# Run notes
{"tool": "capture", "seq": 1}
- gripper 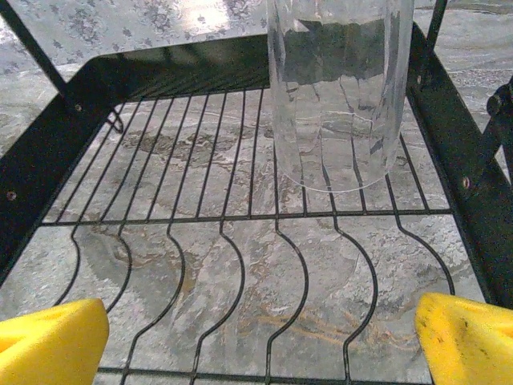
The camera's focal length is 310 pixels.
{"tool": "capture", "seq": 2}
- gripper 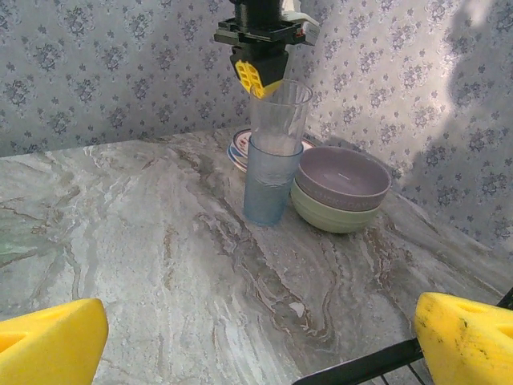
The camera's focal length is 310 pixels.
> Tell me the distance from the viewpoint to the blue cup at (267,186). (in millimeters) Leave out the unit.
475
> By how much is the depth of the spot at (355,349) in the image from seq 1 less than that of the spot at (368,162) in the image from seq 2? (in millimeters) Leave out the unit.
389
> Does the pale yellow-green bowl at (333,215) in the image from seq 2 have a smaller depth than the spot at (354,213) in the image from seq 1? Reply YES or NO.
NO
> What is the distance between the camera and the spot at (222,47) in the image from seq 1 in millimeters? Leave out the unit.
269
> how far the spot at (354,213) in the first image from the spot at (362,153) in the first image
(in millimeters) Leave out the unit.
45
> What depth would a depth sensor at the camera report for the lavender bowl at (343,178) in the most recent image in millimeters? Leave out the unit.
574
